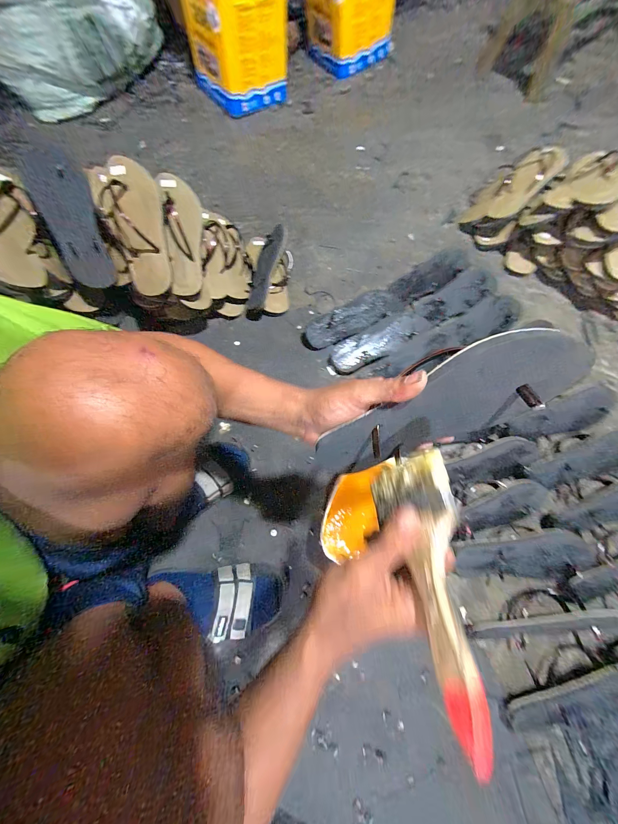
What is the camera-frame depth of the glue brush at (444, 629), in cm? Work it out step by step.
Opposite edges: (403, 458), (484, 783)
True span across the line of sight ≈ 23.4 cm
Apparent span = √((484 - 403)² + (783 - 458)²) = 335 px
Focal length ≈ 280 px
Depth = focal length × true span / apparent span = 280 × 23.4 / 335 = 19.6 cm
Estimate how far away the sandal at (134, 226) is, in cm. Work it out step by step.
Opposite edges: (110, 158), (167, 293)
True span across the line of sight ≈ 27.8 cm
Apparent span = √((167 - 110)² + (293 - 158)²) = 147 px
Depth = focal length × true span / apparent span = 280 × 27.8 / 147 = 53.0 cm
